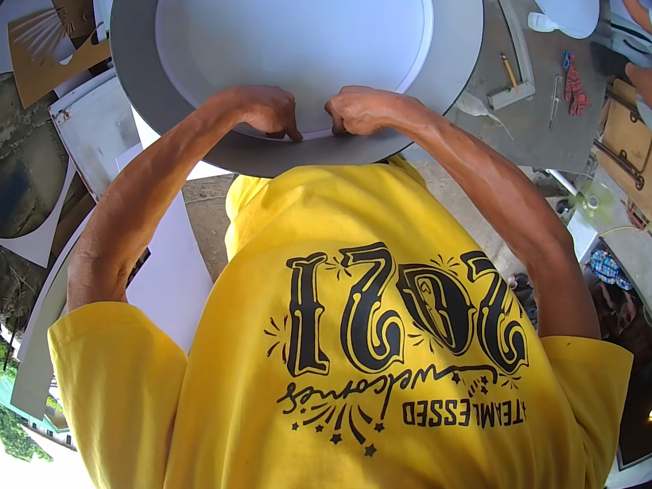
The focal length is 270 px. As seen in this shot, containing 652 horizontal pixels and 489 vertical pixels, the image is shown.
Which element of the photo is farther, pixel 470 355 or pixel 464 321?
pixel 464 321

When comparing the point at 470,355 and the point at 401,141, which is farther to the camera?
the point at 401,141

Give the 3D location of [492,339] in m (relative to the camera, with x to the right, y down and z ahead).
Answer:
(0.124, 0.069, 0.164)

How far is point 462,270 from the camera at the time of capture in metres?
0.202

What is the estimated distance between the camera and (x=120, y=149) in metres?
0.867

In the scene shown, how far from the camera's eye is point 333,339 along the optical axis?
6.56 inches

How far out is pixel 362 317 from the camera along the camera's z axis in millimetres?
173

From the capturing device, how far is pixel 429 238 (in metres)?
0.232

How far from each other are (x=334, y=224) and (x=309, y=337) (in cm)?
10.4

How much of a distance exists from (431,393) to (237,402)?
0.113 meters

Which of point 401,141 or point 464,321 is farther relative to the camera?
point 401,141

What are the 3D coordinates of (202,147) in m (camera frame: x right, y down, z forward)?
(-0.127, -0.101, 0.249)

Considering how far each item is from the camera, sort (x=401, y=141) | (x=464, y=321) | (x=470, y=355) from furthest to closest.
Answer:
(x=401, y=141) > (x=464, y=321) > (x=470, y=355)

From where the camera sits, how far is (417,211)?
0.246 m

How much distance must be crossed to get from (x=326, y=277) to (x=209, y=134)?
18.8cm

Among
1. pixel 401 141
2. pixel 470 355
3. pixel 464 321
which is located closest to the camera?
pixel 470 355

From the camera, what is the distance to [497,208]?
24.4 cm

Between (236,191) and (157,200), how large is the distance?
0.687 ft

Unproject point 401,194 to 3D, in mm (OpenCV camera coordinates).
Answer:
(75, -50, 263)

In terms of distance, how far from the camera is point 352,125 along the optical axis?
12.60 inches

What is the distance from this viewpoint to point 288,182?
0.917 feet

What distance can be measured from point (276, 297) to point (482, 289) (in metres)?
0.156

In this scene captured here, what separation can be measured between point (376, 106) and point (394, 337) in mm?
246
